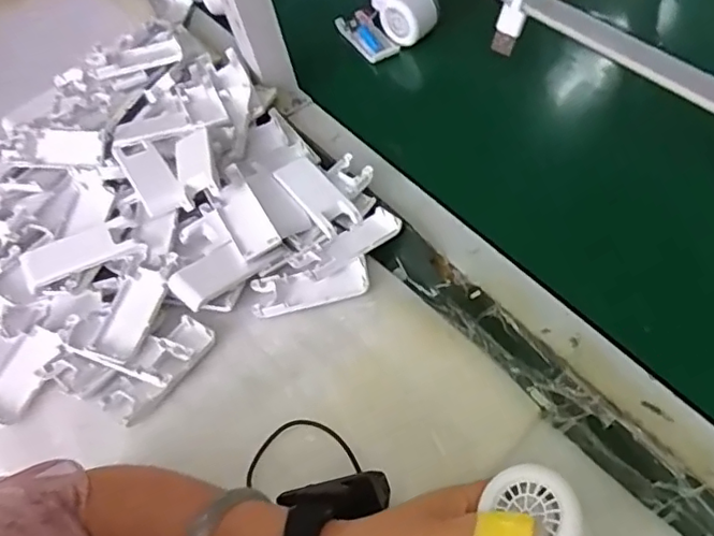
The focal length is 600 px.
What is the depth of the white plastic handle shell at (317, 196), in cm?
57.6
